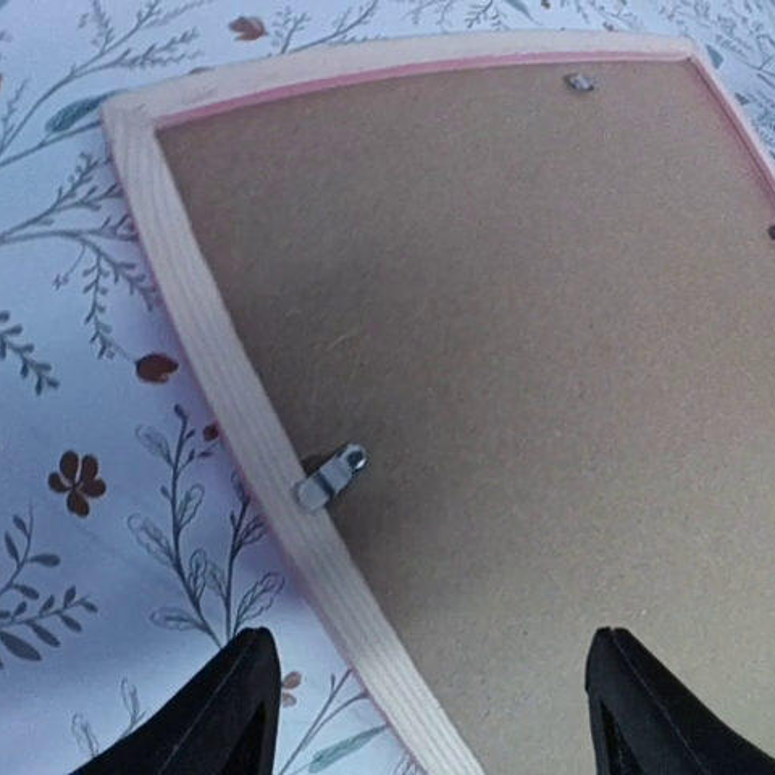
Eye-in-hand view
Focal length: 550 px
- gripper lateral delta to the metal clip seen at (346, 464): Left 2 centimetres
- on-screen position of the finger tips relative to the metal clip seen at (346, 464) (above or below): Below
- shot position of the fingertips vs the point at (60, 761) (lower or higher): Higher
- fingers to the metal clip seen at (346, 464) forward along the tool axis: 6 centimetres
